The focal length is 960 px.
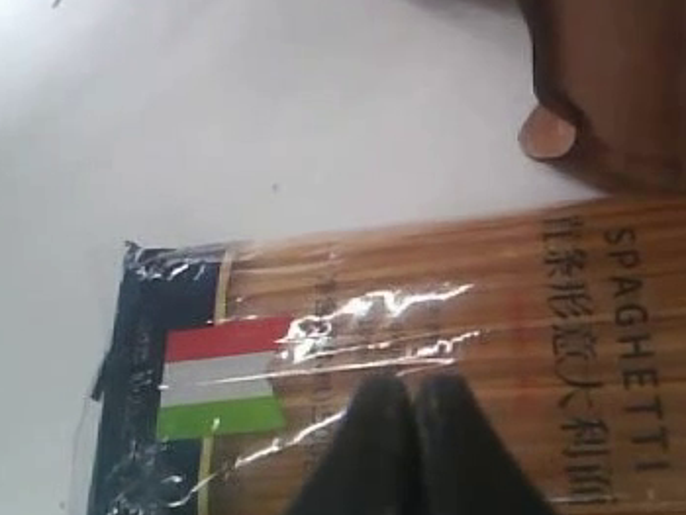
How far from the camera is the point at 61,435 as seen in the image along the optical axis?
286 mm

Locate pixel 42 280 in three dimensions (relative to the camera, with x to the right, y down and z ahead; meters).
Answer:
(-0.094, 0.007, 0.311)

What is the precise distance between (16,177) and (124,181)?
4.1cm

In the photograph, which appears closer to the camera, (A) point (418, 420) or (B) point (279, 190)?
(A) point (418, 420)

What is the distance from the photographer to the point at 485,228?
0.841 ft

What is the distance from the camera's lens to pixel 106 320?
0.977ft

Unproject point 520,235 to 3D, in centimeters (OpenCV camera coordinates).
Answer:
(4.6, -0.6, 25.0)

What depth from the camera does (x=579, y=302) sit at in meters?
0.24

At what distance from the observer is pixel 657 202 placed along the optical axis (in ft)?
0.80

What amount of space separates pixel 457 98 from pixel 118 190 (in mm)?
114

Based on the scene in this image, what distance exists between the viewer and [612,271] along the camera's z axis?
0.24m

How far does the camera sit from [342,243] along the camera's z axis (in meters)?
0.27

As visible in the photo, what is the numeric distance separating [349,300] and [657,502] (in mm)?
90

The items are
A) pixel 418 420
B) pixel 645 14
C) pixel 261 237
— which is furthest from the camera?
pixel 261 237

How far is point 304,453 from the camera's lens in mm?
246

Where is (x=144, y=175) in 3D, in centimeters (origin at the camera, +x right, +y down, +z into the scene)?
(-6.5, -2.7, 31.8)

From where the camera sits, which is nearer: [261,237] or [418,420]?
[418,420]

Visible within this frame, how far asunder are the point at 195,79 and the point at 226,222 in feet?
0.20

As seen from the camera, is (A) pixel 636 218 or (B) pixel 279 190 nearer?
(A) pixel 636 218

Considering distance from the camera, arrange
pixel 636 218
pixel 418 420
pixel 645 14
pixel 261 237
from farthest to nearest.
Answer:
pixel 261 237 > pixel 636 218 > pixel 645 14 > pixel 418 420

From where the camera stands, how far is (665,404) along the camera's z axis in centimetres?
22.3

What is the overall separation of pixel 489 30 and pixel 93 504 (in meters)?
0.18

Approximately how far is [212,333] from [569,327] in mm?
96
